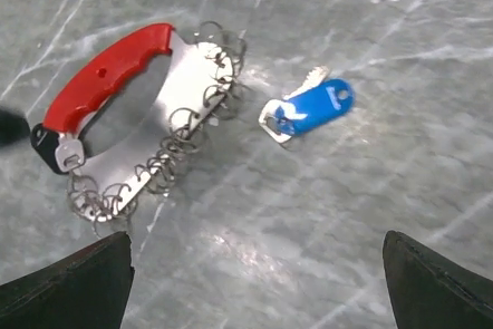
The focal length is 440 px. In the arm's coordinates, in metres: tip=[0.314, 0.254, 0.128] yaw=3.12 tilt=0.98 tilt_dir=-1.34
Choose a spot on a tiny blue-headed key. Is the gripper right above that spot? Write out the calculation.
Tiny blue-headed key: at (303, 112)
Where the gripper would land: (332, 230)
Offset right in the picture ~ -0.016 m
Offset up in the picture ~ 0.070 m
Picture right, in the arm's axes = (cos(yaw), sin(yaw)) = (cos(3.12), sin(3.12)) = (-1.000, 0.022)
Picture up, in the arm's axes = (-sin(yaw), cos(yaw)) = (-0.022, -1.000)
Move = offset right * picture right + offset up * picture up = -0.016 * (-1.000, 0.022) + 0.070 * (-0.022, -1.000) = (0.014, -0.070) m
Goal = tip + move = (0.314, 0.254) + (0.014, -0.070) = (0.328, 0.184) m
Distance to move = sqrt(0.014**2 + (-0.070)**2) = 0.071 m
Lined up (within 0.02 m)? 0.071 >= 0.02, so no
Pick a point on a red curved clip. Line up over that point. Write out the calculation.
Red curved clip: at (110, 69)
Where the gripper would land: (332, 230)
Offset right in the picture ~ -0.152 m
Offset up in the picture ~ 0.109 m
Picture right, in the arm's axes = (cos(yaw), sin(yaw)) = (cos(3.12), sin(3.12)) = (-1.000, 0.022)
Picture up, in the arm's axes = (-sin(yaw), cos(yaw)) = (-0.022, -1.000)
Move = offset right * picture right + offset up * picture up = -0.152 * (-1.000, 0.022) + 0.109 * (-0.022, -1.000) = (0.150, -0.112) m
Goal = tip + move = (0.314, 0.254) + (0.150, -0.112) = (0.464, 0.142) m
Distance to move = sqrt(0.150**2 + (-0.112)**2) = 0.187 m
Lined up before moving (within 0.02 m)? 0.187 >= 0.02, so no
